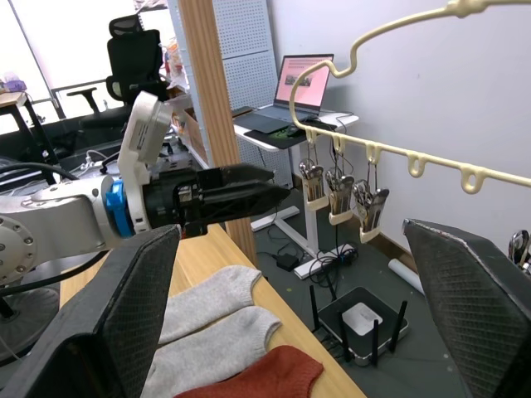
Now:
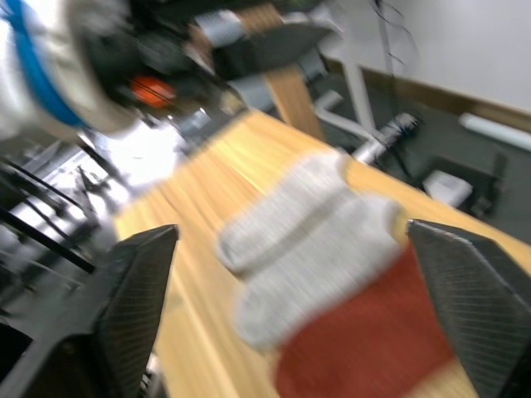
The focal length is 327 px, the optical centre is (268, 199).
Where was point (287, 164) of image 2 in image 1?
[217, 268]
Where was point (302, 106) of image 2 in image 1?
[244, 225]
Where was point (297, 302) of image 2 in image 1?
[183, 377]
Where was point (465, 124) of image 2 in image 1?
[392, 268]
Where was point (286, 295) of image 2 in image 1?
[177, 370]
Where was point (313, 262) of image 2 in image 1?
[206, 349]
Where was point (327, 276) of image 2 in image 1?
[211, 362]
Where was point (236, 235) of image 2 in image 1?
hidden
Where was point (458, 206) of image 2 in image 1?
[366, 337]
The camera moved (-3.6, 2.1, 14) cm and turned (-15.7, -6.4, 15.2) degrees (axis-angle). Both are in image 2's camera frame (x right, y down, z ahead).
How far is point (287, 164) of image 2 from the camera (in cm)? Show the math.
In image 1: (217, 268)
Lens distortion: small
With the camera's turn undone = (217, 268) rotated by (15.7, 6.4, -15.2) degrees = (262, 184)
Parallax in x = 262 - 287 = -25 px
Pixels from centre = 262 - 268 = -6 px
Depth = (focal length * move right - pixels from centre * move ahead) / parallax = (327 * (-3.6) - (-6) * 14) / (-25) = (-1177.2 - (-84)) / (-25) = -1093.2 / (-25) = 43.7 cm
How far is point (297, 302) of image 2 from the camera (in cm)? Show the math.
In image 1: (183, 377)
Lens distortion: small
With the camera's turn undone = (183, 377) rotated by (15.7, 6.4, -15.2) degrees = (260, 282)
Parallax in x = 260 - 297 = -37 px
Pixels from centre = 260 - 268 = -8 px
Depth = (focal length * move right - pixels from centre * move ahead) / parallax = (327 * (-3.6) - (-8) * 14) / (-37) = (-1177.2 - (-112)) / (-37) = -1065.2 / (-37) = 28.8 cm
